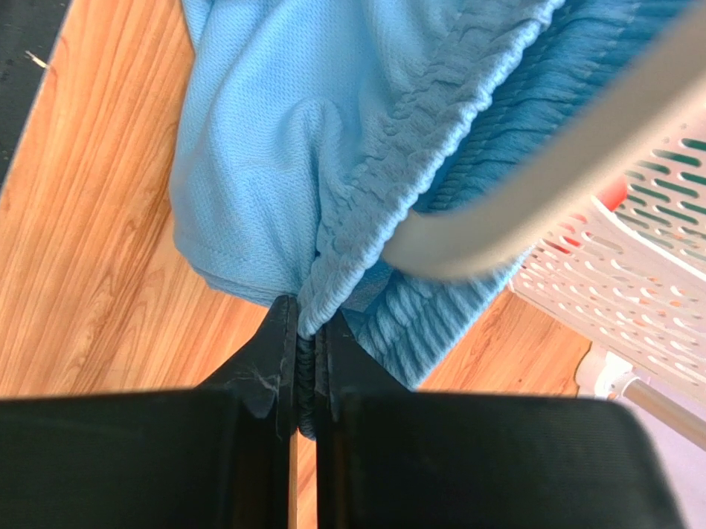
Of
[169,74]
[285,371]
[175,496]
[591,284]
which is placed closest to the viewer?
[175,496]

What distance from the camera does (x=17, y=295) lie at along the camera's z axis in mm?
205

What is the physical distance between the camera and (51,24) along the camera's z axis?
174 millimetres

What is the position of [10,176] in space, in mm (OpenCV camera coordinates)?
(-142, -36, 185)

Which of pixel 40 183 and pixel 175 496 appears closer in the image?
pixel 175 496

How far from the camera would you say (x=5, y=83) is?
0.17 metres

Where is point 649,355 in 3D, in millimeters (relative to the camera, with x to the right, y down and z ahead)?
(179, 56, 307)

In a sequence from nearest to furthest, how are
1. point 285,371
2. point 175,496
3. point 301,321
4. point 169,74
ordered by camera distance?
point 175,496 → point 285,371 → point 301,321 → point 169,74

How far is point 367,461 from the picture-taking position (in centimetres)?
3.6

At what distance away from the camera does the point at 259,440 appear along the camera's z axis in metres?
0.05

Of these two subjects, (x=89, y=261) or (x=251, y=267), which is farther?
(x=89, y=261)

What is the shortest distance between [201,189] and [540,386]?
1.541ft

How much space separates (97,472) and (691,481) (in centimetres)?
72.2

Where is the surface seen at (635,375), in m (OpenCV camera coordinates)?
(0.298, 0.118, 0.534)

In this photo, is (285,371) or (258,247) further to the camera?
(258,247)

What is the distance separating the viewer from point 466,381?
44.0cm

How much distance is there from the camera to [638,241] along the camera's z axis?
0.779 feet

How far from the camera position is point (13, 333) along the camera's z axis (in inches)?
8.32

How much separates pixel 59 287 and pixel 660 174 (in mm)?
345

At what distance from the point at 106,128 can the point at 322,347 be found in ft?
0.51

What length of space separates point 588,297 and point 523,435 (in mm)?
311

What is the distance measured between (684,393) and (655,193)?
125 millimetres

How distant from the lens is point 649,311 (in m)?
0.27
